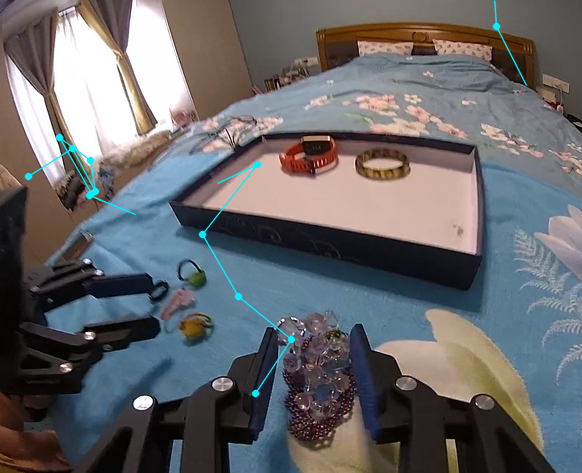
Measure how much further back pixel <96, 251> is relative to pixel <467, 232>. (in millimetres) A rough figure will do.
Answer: 137
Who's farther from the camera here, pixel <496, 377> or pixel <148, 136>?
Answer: pixel <148, 136>
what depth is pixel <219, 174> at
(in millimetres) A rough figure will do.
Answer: 333
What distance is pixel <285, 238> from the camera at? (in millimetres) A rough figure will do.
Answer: 208
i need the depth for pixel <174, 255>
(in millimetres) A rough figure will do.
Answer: 252
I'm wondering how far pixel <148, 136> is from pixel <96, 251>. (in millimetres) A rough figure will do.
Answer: 2169
